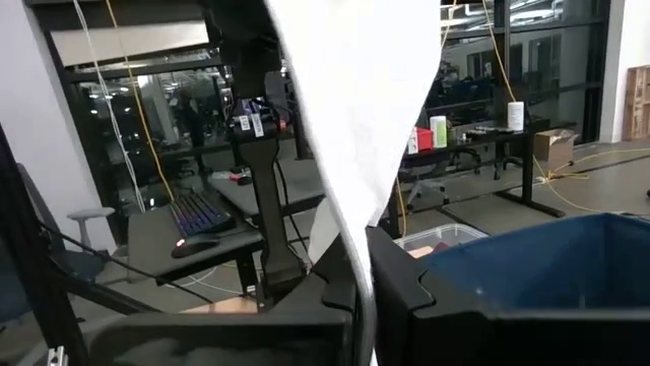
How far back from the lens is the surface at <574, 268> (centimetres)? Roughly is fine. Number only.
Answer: 39
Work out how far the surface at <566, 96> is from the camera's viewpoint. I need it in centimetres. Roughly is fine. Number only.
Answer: 406
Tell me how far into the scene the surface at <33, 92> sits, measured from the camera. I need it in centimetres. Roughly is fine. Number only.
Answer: 252
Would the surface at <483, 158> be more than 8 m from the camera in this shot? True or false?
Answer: false
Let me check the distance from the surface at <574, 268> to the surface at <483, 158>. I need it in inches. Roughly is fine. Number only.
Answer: 147
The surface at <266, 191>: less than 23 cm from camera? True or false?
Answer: false
